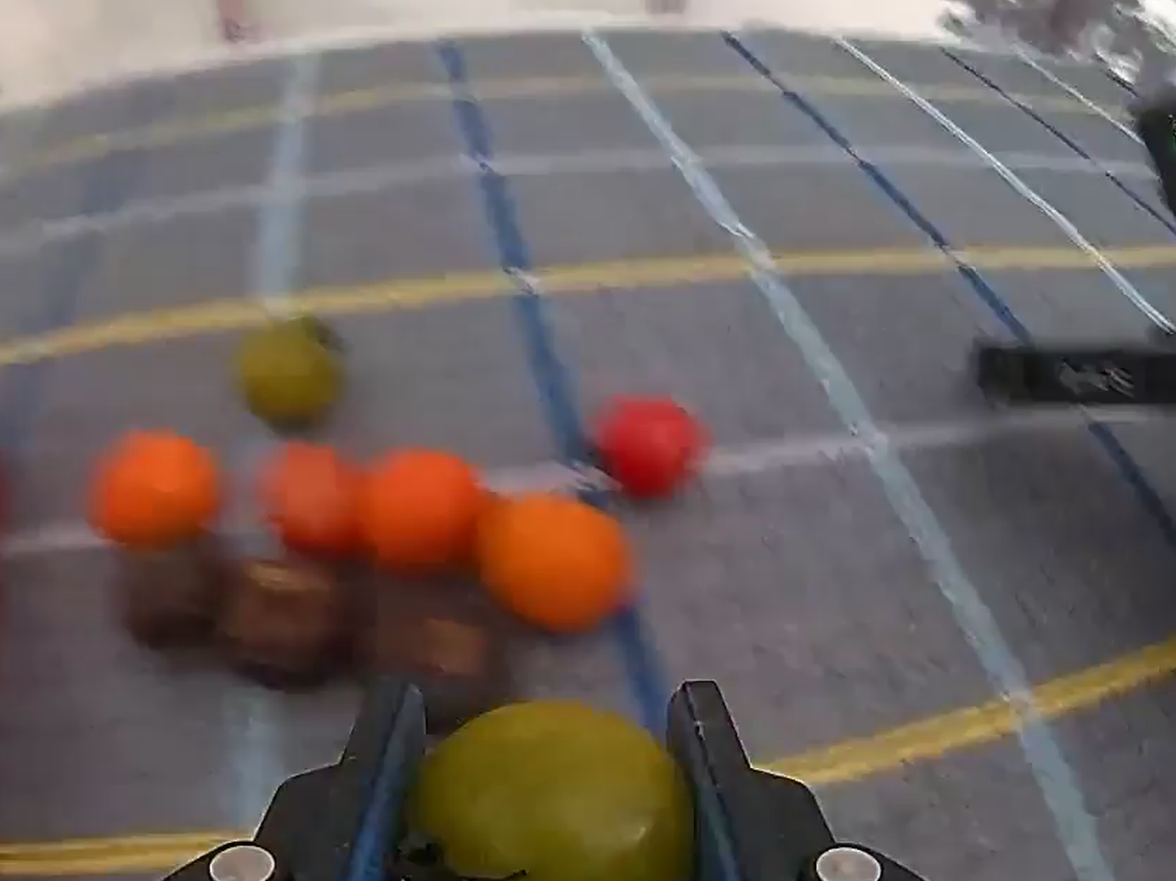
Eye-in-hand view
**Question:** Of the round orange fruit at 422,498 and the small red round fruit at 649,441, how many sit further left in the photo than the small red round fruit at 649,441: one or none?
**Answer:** one

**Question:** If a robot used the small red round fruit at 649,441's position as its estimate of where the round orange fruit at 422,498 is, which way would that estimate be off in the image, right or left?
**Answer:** right

